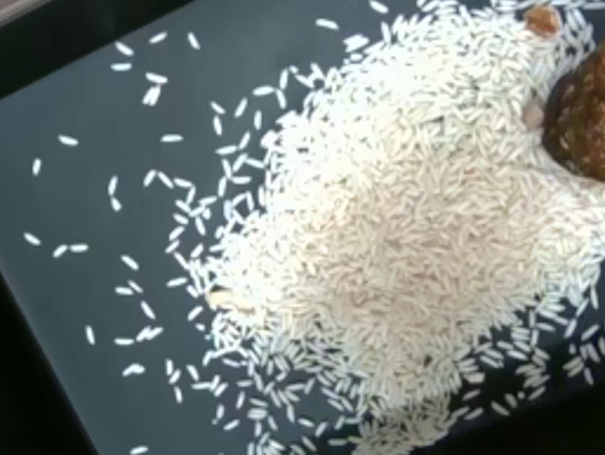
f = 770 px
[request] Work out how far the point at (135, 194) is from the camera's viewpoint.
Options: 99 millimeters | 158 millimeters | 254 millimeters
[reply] 254 millimeters
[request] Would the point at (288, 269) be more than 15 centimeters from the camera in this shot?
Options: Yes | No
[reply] Yes
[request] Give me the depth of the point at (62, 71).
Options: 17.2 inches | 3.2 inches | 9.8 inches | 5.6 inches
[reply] 9.8 inches
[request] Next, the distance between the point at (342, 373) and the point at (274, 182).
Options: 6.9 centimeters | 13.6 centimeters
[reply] 6.9 centimeters
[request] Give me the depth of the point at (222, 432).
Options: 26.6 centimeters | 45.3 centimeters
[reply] 26.6 centimeters
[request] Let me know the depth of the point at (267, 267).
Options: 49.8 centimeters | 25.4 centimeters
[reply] 25.4 centimeters
